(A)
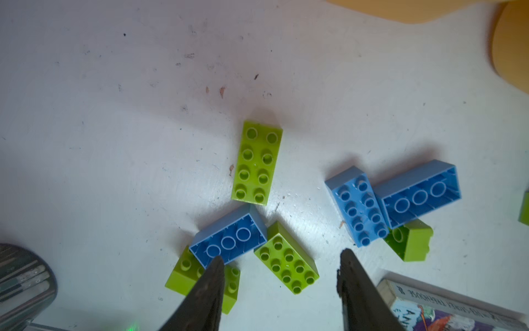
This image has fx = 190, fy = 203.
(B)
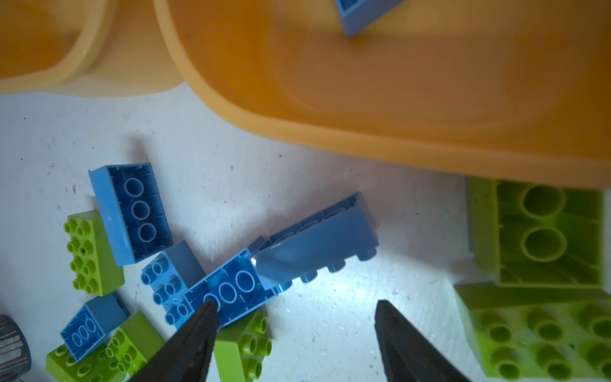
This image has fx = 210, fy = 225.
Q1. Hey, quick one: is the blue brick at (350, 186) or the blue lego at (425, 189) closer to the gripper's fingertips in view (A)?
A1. The blue brick

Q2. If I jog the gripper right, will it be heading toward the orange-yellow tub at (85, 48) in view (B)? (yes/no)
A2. No

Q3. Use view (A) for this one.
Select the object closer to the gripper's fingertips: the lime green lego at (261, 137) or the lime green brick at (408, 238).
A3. The lime green lego

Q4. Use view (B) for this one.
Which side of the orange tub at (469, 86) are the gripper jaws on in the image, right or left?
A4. Left

